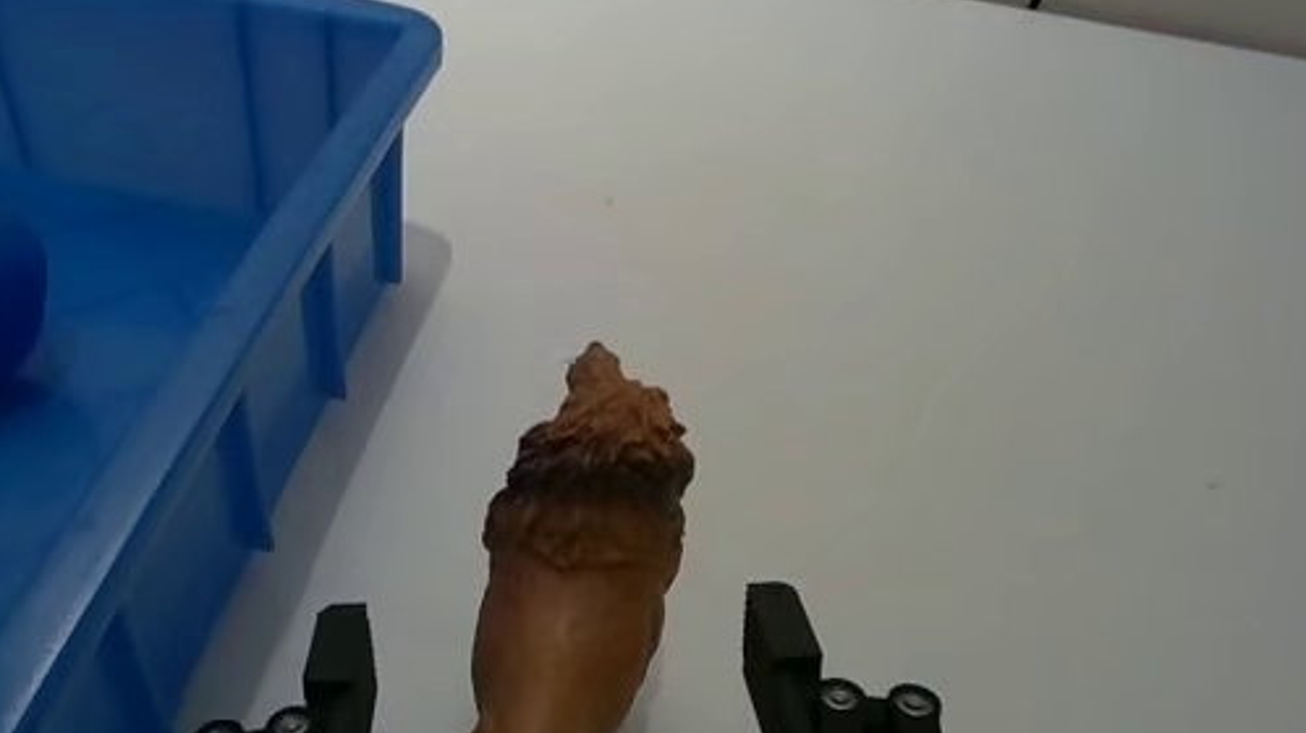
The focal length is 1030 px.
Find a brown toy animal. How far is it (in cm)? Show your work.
Position in the image: (582, 535)
Endpoints: (487, 591), (659, 621)
Size in pixels = √((659 - 487)² + (621 - 591)²) = 175 px
Physical size ≈ 2.9 cm
Depth = focal length × physical size / size in pixels = 1030 × 2.9 / 175 = 17.1 cm
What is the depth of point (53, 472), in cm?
23.5
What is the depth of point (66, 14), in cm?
26.6
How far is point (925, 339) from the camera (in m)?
0.303
